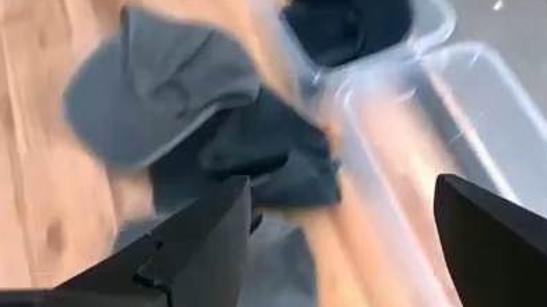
Operator: What is the direct line distance between the hat seen at (169,72) and the brim seen at (126,135) (m)? Reply in plain English.
Robot: About 0.099 meters, straight-line.
Operator: Exceeds 0.3 meters in width: the hat seen at (169,72)? True or false?
Robot: False.
Operator: Say the depth of the hat seen at (169,72). [m] Reply in plain English.
Robot: Estimated at 0.585 meters.
